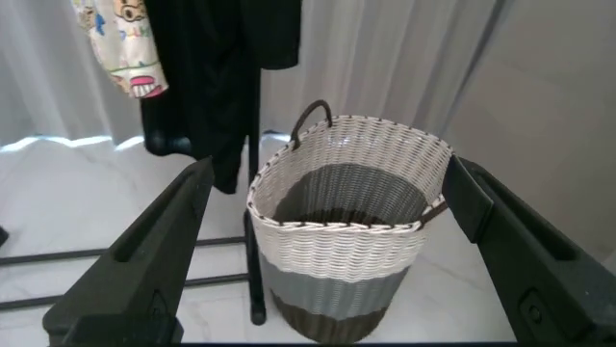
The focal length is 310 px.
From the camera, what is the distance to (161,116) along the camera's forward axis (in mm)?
692

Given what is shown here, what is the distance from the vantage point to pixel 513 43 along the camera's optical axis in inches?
44.71

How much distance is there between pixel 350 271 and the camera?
53.1cm

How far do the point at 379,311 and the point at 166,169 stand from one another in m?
0.951

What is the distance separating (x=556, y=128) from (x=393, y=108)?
641mm

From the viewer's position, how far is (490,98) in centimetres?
121.8

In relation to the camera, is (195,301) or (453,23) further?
(453,23)

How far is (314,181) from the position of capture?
2.692 ft

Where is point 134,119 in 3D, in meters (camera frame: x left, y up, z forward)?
(0.700, 0.231, 1.248)

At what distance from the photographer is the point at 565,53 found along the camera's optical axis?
0.975m

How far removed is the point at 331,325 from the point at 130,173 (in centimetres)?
93.7

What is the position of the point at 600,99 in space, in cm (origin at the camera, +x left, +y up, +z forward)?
(-86.3, 22.3, 88.9)

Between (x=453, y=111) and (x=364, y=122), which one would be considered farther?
(x=453, y=111)

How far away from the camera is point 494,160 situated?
3.885 ft

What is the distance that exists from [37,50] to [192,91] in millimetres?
848

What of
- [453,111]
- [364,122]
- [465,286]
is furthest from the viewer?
[453,111]

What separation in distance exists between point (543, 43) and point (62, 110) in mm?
1754

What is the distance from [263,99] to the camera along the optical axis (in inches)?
52.97

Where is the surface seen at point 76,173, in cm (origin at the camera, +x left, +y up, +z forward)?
(84.8, 1.0, 112.6)

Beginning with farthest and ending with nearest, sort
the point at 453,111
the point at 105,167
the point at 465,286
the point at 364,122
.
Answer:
the point at 453,111, the point at 105,167, the point at 465,286, the point at 364,122

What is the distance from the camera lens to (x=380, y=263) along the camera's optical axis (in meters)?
0.525

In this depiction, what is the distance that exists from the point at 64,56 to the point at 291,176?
966mm

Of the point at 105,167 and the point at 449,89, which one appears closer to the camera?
the point at 105,167
